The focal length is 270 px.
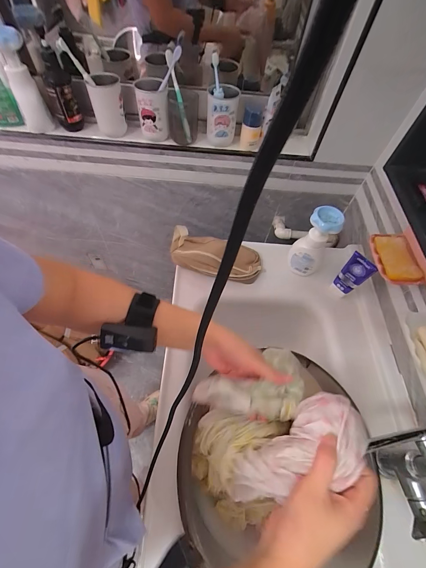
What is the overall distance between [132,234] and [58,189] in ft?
0.90

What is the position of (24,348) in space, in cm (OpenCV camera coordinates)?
(-17.6, 6.0, 24.8)

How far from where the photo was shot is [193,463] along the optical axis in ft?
1.51

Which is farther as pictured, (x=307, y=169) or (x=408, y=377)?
(x=307, y=169)

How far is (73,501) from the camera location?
264 mm

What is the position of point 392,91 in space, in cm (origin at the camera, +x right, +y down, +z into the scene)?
(41.0, -43.9, 60.5)

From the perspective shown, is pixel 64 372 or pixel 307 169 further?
pixel 307 169

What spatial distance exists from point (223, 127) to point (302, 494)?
0.73 m

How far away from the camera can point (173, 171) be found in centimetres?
76.7

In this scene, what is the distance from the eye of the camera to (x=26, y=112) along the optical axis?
26.03 inches

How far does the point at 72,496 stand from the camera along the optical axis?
0.867ft

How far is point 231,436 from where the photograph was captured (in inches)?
15.21

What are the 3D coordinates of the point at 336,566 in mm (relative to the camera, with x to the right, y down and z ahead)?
(194, 443, 417)

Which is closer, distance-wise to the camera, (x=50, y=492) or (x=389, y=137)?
(x=50, y=492)

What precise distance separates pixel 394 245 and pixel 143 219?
0.76m

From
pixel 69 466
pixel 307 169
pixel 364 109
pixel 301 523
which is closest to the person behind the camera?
pixel 301 523

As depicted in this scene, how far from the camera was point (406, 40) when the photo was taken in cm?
52.5

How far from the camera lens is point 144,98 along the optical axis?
0.63 m

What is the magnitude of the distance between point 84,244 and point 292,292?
0.82 meters

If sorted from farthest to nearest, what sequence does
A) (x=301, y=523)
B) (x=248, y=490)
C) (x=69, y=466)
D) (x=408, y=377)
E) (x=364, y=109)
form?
(x=364, y=109) > (x=408, y=377) > (x=248, y=490) > (x=69, y=466) > (x=301, y=523)

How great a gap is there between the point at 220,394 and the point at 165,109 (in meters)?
0.66

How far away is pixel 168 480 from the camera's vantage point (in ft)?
2.27

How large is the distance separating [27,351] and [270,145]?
0.28 m
